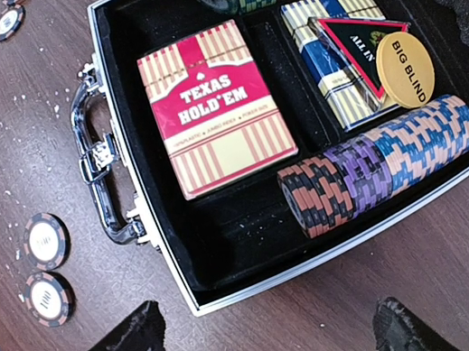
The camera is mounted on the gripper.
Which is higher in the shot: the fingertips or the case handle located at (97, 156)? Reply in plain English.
In the shot, the case handle located at (97, 156) appears higher than the fingertips.
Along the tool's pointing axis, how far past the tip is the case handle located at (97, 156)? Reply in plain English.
3.3 inches.
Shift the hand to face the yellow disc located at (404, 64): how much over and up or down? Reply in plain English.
Shift it 3.1 inches right and 2.8 inches up.
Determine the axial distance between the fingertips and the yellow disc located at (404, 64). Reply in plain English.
I'd say 4.3 inches.
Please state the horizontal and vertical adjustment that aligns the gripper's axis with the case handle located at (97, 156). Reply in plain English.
Go 3.9 inches left and 0.9 inches up.
